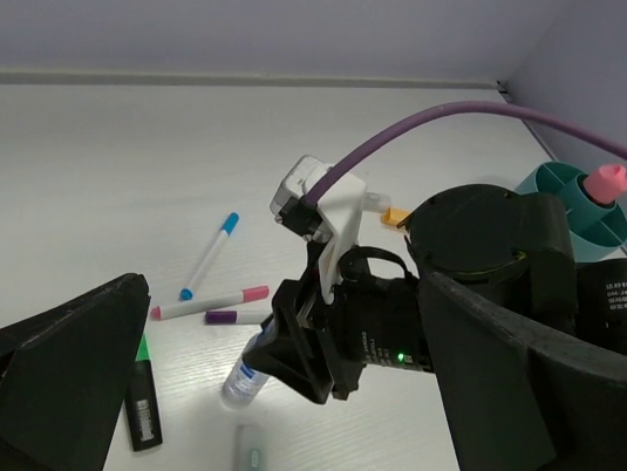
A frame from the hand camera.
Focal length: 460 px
Point (531, 390) is how far from the camera (centimeters)?
Answer: 8.0
Which would the camera see as farther away: point (465, 357) or point (363, 445)?
Answer: point (363, 445)
Pick the nearer of point (451, 29) and point (343, 266).
Answer: point (343, 266)
Report the depth value at point (291, 82). (in centimeters)
Answer: 73.9
